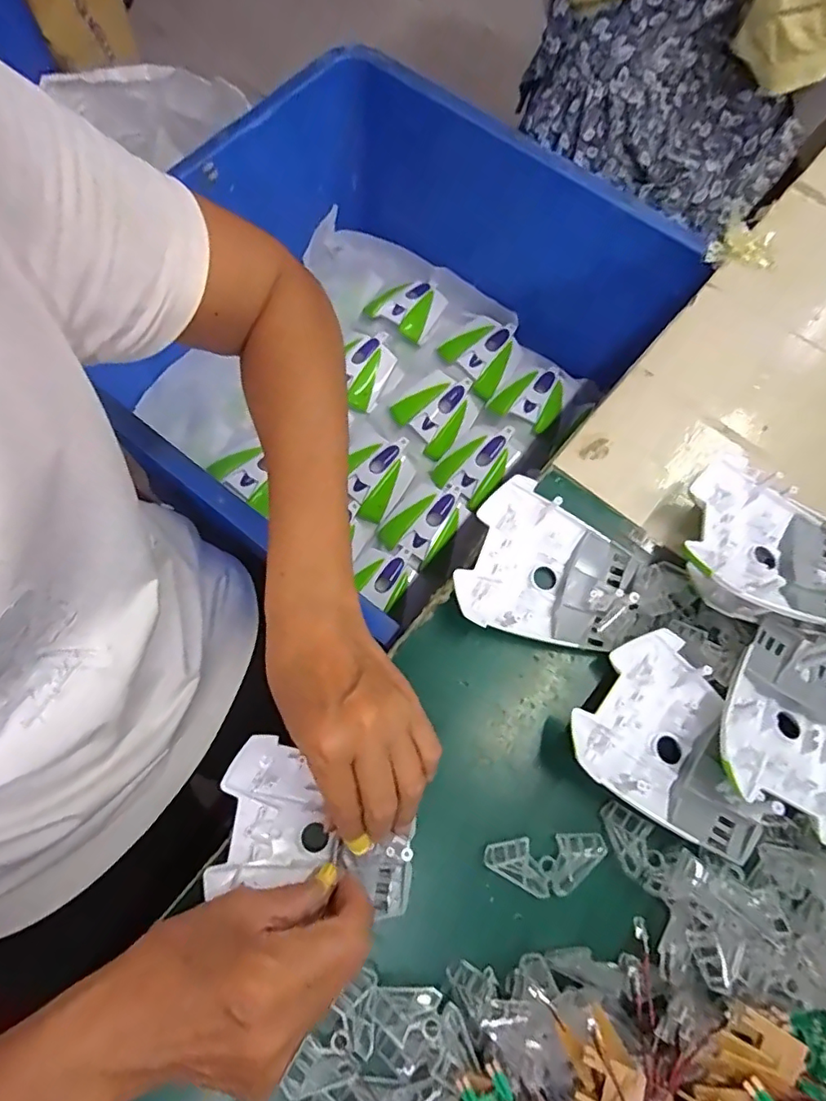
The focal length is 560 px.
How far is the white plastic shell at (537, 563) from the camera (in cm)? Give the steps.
Opposite edges: (476, 512), (636, 573)
Actual span: about 11.1 cm
Span in pixels = sqrt((636 - 476)^2 + (573 - 512)^2) = 171 px
Depth = focal length * actual span / span in pixels = 560 * 11.1 / 171 = 36.4 cm
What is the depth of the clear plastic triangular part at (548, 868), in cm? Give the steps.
Opposite edges: (482, 862), (607, 850)
Actual span: about 7.2 cm
Span in pixels = sqrt((607 - 482)^2 + (862 - 850)^2) = 126 px
Depth = focal length * actual span / span in pixels = 560 * 7.2 / 126 = 32.0 cm
